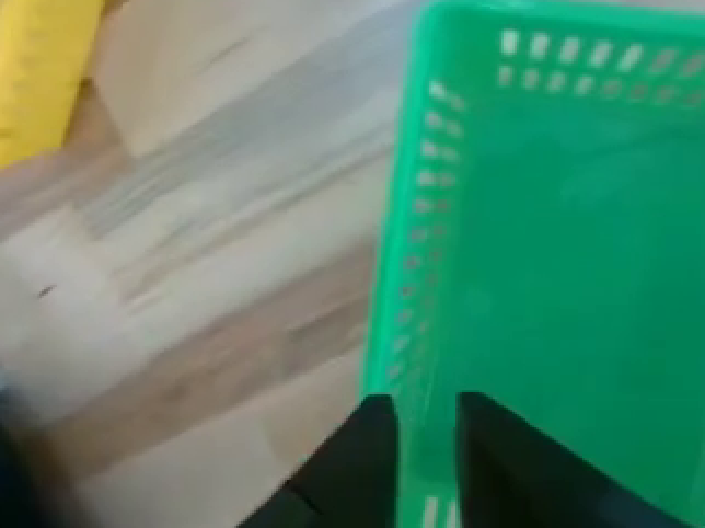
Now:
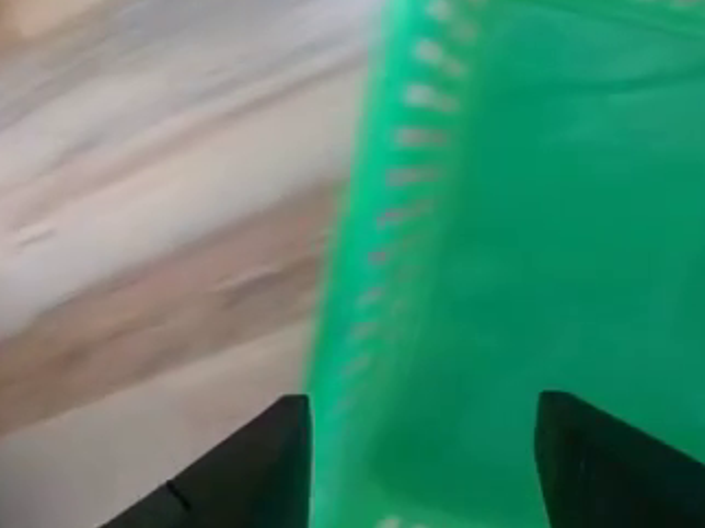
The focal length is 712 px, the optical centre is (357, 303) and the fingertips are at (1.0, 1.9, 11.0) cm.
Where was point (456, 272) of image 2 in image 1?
[464, 303]
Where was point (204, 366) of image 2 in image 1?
[280, 391]
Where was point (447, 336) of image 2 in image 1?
[460, 353]
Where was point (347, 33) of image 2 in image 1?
[370, 136]
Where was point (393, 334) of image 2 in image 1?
[419, 352]
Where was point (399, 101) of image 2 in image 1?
[414, 181]
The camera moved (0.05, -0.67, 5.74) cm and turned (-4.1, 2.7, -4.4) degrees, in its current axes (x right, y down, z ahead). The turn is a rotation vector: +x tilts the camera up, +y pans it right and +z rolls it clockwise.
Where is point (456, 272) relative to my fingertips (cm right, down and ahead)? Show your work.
Match in image 1: (464, 303)
Lens distortion: small
With the camera's turn undone = (464, 303) rotated by (4.1, -2.7, 4.4) degrees = (432, 259)
Parallax in x = 432 − 456 = -24 px
Pixels from centre = 432 − 357 = 75 px
Depth = (focal length × move right − pixels from centre × move ahead) / parallax = (712 × 0.05 − 75 × 5.74) / (-24) = (35.6 − 430.5) / (-24) = -394.9 / (-24) = 16.5 cm
Right of the camera = (x − centre x) × depth / focal length = (456 − 357) × 16.5 / 712 = 2.3 cm
Down from the camera = (y − centre y) × depth / focal length = (272 − 303) × 16.5 / 712 = -0.7 cm
From the fingertips = (right, down, depth) − fingertips = (2.3, -0.7, 16.5) − (1.0, 1.9, 11.0) = (1.3, -2.6, 5.5) cm
Would the fingertips close on that exact spot? no
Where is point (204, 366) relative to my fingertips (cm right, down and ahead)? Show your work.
Match in image 1: (280, 391)
Lens distortion: small
With the camera's turn undone = (280, 391) rotated by (4.1, -2.7, 4.4) degrees = (242, 333)
Parallax in x = 242 − 204 = 38 px
Pixels from centre = 242 − 357 = -115 px
Depth = (focal length × move right − pixels from centre × move ahead) / parallax = (712 × 0.05 − (-115) × 5.74) / 38 = (35.6 − (-660.1)) / 38 = 695.7 / 38 = 18.3 cm
Right of the camera = (x − centre x) × depth / focal length = (204 − 357) × 18.3 / 712 = -3.9 cm
Down from the camera = (y − centre y) × depth / focal length = (366 − 303) × 18.3 / 712 = 1.6 cm
From the fingertips = (right, down, depth) − fingertips = (-3.9, 1.6, 18.3) − (1.0, 1.9, 11.0) = (-4.9, -0.3, 7.3) cm
Would the fingertips close on that exact spot? no
